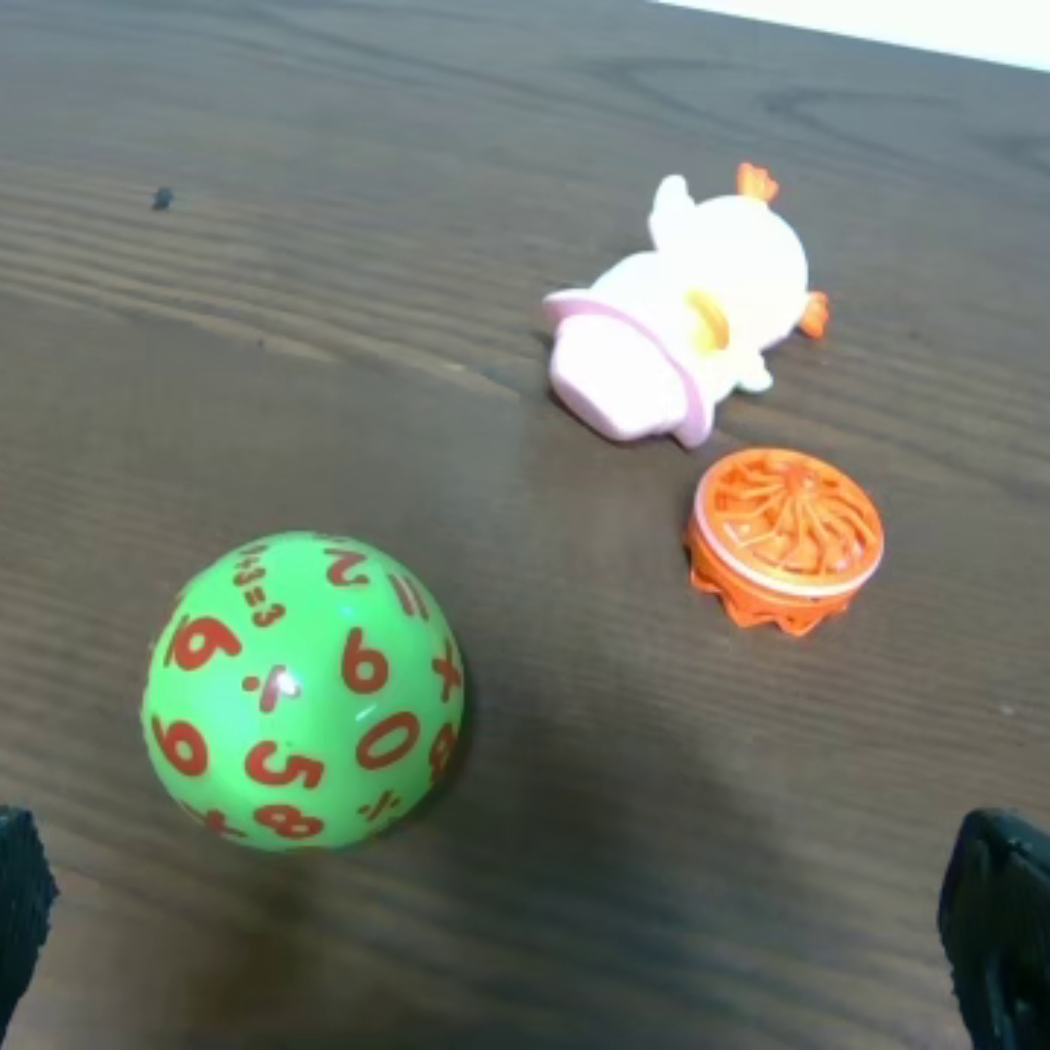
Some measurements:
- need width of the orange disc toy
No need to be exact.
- 5 centimetres
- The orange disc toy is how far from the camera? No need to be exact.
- 25 centimetres
